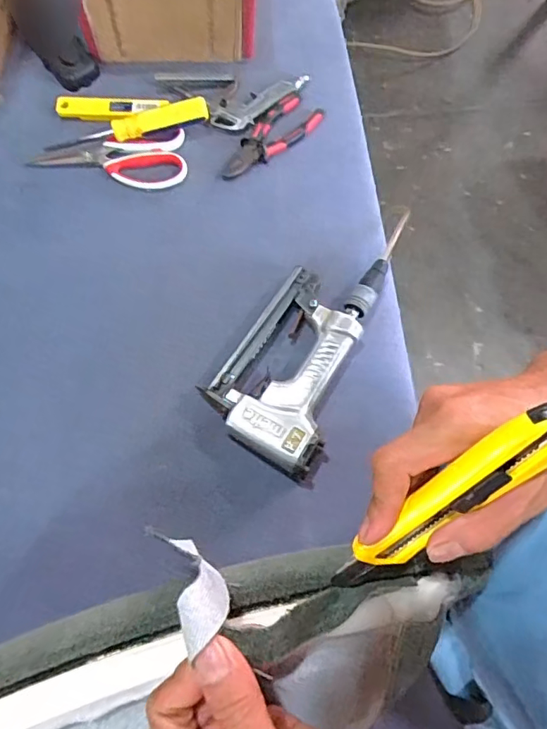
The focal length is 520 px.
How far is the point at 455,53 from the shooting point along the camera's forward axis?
5.761ft

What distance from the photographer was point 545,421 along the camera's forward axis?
0.235 m

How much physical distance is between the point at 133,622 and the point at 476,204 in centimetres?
155.1

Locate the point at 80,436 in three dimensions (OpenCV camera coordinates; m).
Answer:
(-0.196, 0.073, 0.527)

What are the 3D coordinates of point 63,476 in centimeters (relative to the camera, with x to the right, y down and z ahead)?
(-20.6, 11.1, 51.1)

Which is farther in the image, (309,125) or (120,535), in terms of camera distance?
(309,125)

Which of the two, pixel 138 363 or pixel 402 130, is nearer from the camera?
pixel 138 363

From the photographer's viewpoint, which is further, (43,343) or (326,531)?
(43,343)

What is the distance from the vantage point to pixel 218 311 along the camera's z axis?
0.575 meters

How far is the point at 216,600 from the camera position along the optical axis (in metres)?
0.250

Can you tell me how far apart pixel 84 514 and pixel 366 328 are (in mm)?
346

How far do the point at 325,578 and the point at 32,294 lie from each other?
44.7 cm

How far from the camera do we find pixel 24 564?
1.562ft

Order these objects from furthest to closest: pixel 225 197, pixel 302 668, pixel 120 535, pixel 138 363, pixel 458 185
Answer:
pixel 458 185 → pixel 225 197 → pixel 138 363 → pixel 120 535 → pixel 302 668

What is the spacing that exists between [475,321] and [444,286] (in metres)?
0.134

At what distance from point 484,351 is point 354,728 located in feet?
3.977

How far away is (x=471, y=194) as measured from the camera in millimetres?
1561

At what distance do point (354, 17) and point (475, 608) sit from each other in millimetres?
2003

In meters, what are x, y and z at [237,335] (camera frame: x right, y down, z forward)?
(-0.039, -0.031, 0.560)

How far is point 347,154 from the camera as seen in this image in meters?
0.655

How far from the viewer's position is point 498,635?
1.028 feet

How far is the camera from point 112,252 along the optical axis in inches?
23.24

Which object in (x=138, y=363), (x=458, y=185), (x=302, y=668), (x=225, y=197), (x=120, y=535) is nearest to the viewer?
(x=302, y=668)
